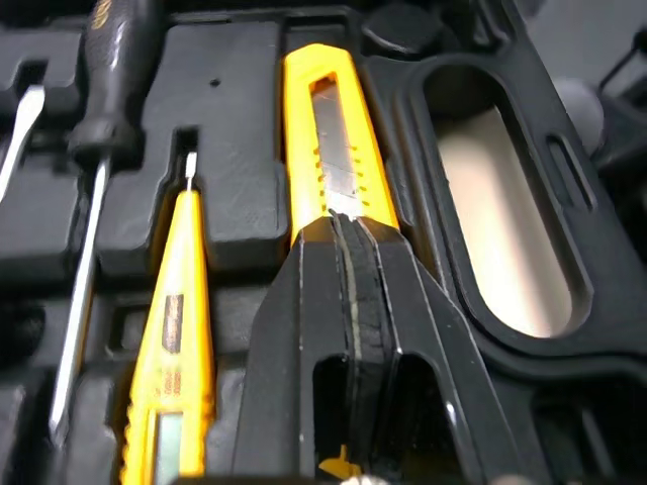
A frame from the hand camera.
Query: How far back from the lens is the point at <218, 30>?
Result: About 0.141 metres.
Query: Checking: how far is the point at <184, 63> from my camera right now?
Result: It's 0.133 metres away.
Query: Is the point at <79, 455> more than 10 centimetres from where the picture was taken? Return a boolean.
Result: false
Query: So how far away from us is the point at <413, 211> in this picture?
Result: It's 0.106 metres away.
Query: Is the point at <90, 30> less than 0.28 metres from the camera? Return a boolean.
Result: true
